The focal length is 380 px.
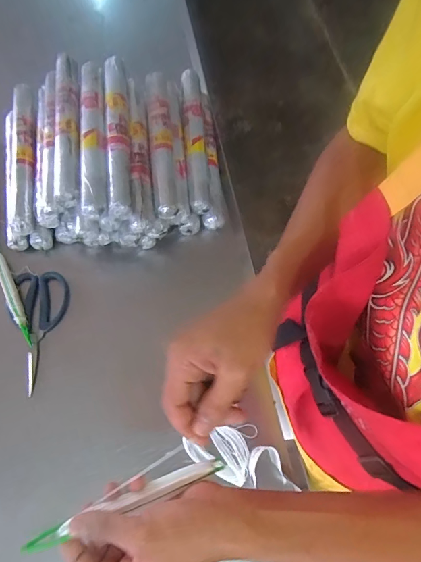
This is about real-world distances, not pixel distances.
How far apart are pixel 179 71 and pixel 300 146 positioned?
70.7cm

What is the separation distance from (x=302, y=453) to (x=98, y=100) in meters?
0.59

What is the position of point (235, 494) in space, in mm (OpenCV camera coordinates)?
(20, 176, 310)

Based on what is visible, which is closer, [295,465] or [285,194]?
[295,465]

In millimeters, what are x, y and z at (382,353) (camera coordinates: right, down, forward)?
(132, 57, 307)

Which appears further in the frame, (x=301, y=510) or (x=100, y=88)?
(x=100, y=88)

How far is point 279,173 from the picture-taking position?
1.81m

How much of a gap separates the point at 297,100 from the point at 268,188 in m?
0.47

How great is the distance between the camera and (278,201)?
1.77m

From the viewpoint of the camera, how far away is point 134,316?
757 millimetres

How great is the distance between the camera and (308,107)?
1.91m

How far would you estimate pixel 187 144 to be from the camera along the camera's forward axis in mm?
651

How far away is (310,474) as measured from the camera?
50.4 centimetres

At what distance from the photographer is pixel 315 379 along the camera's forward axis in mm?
431

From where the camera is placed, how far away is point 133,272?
2.253ft

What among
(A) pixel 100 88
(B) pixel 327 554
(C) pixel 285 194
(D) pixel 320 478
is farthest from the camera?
(C) pixel 285 194

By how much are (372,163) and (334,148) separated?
47 mm

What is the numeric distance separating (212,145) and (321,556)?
23.70 inches

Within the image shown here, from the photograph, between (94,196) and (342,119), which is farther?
(342,119)

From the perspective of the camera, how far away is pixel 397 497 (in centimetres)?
30.5

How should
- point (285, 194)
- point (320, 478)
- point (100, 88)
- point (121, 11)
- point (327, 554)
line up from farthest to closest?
point (285, 194) → point (121, 11) → point (100, 88) → point (320, 478) → point (327, 554)

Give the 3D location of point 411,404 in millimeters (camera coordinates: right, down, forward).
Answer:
(144, 90, 285)

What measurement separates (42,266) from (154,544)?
477 mm
